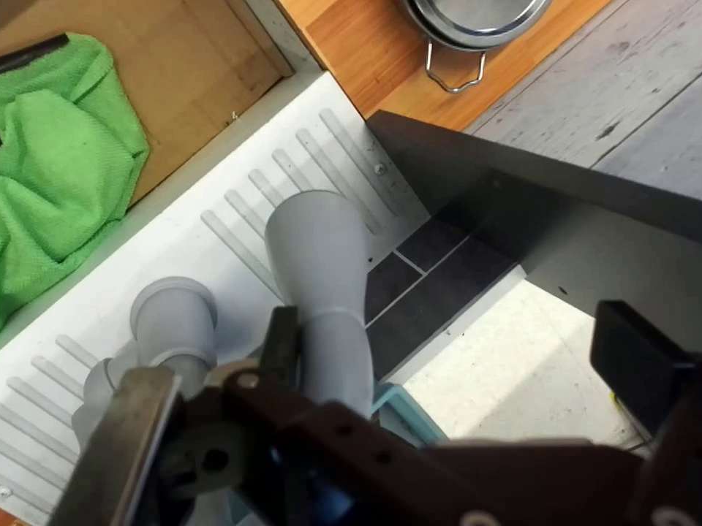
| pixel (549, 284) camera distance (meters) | 0.243 |
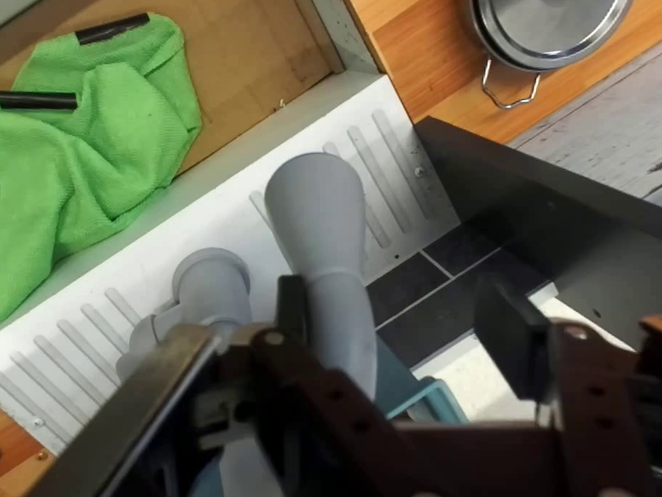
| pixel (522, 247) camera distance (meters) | 0.289 |
